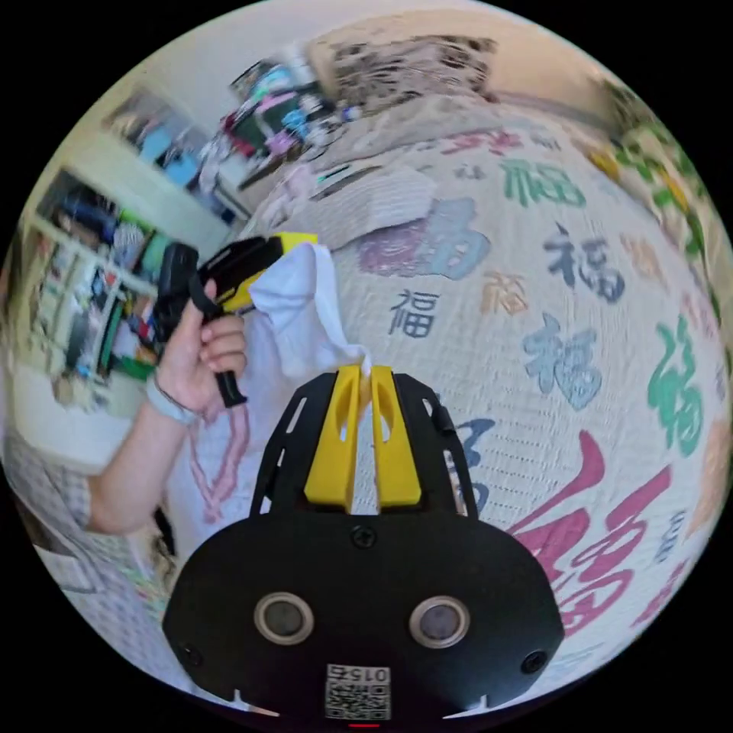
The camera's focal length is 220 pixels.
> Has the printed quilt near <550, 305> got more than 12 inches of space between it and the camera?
No.
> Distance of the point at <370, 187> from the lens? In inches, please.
8.8 inches.
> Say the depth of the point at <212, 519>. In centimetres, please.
26.8 centimetres.
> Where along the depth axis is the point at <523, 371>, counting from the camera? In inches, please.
6.0 inches.
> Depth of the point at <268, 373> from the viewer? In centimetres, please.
28.1 centimetres.
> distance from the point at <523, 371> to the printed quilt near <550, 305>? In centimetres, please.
7.5 centimetres.
